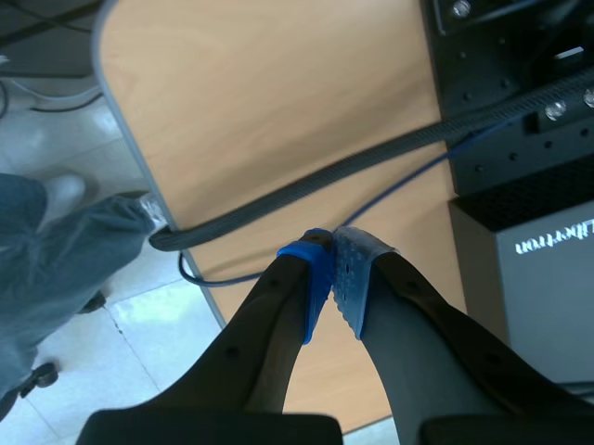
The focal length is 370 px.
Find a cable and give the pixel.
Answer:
(371, 158)

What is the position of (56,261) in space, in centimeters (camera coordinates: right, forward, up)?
(-50.4, 74.9, -6.8)

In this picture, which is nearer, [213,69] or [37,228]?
[213,69]

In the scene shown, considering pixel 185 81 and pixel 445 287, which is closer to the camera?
pixel 185 81

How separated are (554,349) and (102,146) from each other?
108.7 centimetres

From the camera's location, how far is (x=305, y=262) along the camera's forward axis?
0.340 ft

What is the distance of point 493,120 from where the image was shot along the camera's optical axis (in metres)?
0.26

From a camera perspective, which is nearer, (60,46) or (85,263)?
(60,46)

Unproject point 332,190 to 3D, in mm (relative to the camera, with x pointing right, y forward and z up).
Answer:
(28, 311, 33)

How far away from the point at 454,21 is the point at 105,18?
0.811ft

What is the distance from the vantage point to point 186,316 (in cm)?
119.9

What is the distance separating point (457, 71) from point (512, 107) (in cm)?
5.1

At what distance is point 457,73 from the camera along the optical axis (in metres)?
0.28

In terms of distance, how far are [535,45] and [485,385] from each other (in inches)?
12.09

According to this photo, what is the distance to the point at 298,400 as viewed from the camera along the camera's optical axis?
396 mm

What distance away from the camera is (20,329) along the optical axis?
651 mm

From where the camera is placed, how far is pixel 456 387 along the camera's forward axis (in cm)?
6.7

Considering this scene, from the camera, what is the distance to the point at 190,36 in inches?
10.38
